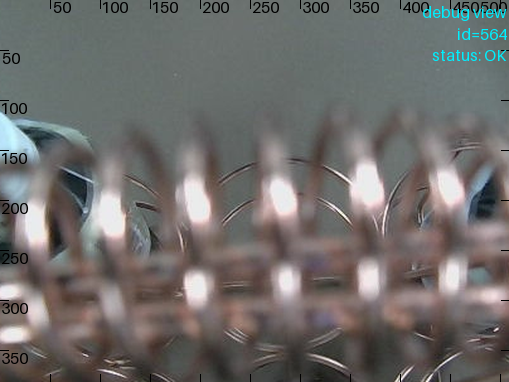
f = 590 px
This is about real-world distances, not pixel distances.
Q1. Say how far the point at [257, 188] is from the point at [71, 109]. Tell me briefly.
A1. Roughly 139 mm in a straight line.

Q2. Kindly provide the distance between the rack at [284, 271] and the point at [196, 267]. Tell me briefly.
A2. approx 35 mm

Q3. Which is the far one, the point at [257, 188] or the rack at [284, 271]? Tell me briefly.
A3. The point at [257, 188].

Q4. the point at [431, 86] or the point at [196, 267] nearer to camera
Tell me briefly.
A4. The point at [196, 267] is closer.

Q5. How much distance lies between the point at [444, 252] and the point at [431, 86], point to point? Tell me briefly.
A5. Straight line: 274 mm.

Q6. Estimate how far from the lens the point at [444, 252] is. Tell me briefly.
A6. Close to 146 mm.

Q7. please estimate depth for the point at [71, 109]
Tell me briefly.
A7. Estimated at 406 mm.

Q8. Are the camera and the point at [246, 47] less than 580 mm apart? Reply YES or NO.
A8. YES.

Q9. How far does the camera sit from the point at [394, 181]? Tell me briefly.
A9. Close to 377 mm.

